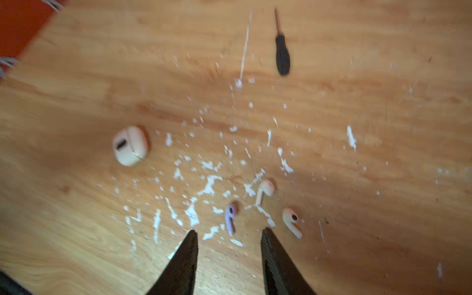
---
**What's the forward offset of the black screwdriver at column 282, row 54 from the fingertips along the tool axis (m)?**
0.230m.

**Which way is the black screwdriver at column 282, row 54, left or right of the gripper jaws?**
Right.

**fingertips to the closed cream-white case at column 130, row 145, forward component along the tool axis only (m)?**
0.150m.

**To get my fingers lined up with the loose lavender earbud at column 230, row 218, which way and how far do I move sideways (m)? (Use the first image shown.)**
Right: 0.002m.

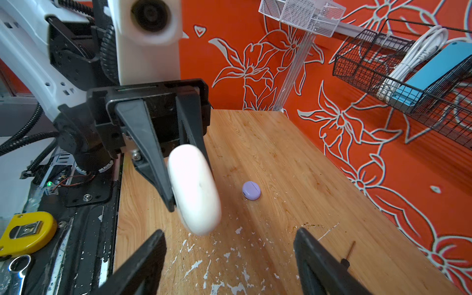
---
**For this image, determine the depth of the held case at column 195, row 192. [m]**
0.090m.

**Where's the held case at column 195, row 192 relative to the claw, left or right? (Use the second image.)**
Left.

